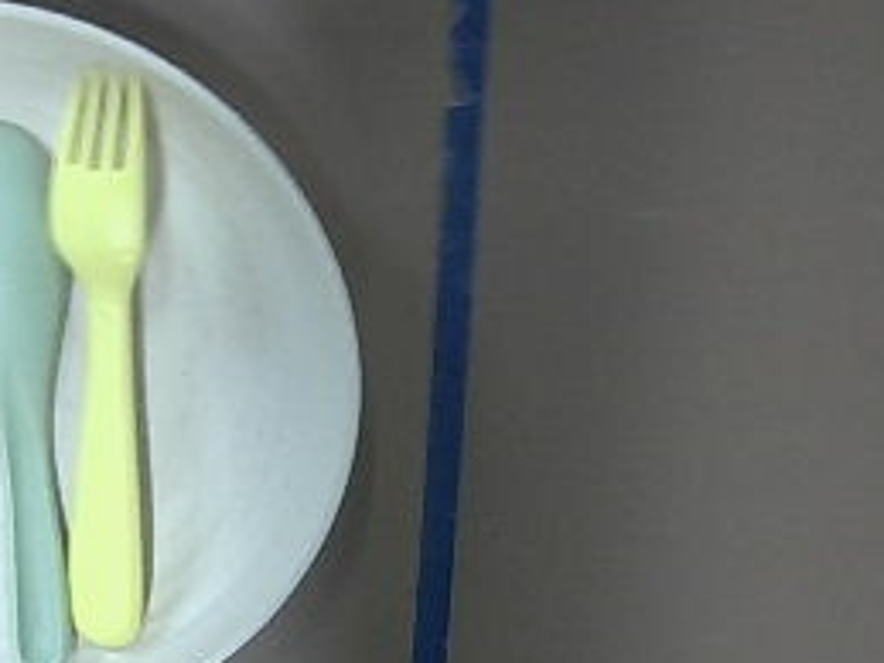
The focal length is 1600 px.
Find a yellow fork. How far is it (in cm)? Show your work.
Pixel: (97, 186)
Endpoints: (97, 76), (97, 640)
Apparent span = 640 − 76 = 564 px
Physical span ≈ 15.2 cm
Depth = focal length × physical span / apparent span = 1600 × 15.2 / 564 = 43.1 cm
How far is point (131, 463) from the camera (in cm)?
42.6
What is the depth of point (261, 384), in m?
0.44
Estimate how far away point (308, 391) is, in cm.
42.5
